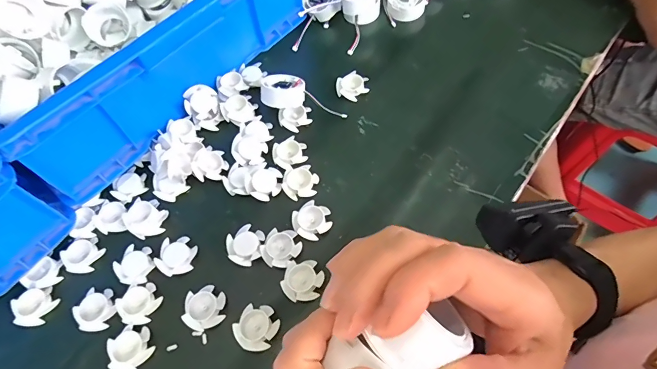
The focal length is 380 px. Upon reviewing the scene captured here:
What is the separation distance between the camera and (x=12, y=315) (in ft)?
1.251

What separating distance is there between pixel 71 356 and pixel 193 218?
6.64 inches

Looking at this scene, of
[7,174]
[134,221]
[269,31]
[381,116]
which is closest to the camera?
[7,174]

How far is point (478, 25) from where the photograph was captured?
520 millimetres

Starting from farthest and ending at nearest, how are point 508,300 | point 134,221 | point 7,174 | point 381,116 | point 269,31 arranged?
1. point 269,31
2. point 381,116
3. point 134,221
4. point 7,174
5. point 508,300

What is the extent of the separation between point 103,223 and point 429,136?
0.382 meters

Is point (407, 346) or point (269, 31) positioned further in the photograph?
point (269, 31)

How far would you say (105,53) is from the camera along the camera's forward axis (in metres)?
0.491

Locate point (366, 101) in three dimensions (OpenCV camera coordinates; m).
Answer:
(0.048, -0.105, 0.480)

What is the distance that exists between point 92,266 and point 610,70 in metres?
0.876

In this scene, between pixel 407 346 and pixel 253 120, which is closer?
pixel 407 346

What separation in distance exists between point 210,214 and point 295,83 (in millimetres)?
193

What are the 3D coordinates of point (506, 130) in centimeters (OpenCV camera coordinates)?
(21.0, -6.4, 44.7)

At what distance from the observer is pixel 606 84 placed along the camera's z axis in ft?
2.305

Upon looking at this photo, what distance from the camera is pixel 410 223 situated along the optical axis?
0.400 meters

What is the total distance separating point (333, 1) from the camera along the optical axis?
51.9cm

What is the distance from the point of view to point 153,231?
0.417 meters

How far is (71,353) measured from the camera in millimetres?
360

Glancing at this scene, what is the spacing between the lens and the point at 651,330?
0.684ft

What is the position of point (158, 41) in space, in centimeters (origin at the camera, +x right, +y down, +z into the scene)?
(-17.6, -14.8, 39.2)

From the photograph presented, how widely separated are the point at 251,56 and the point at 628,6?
0.510m

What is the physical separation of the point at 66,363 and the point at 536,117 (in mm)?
554
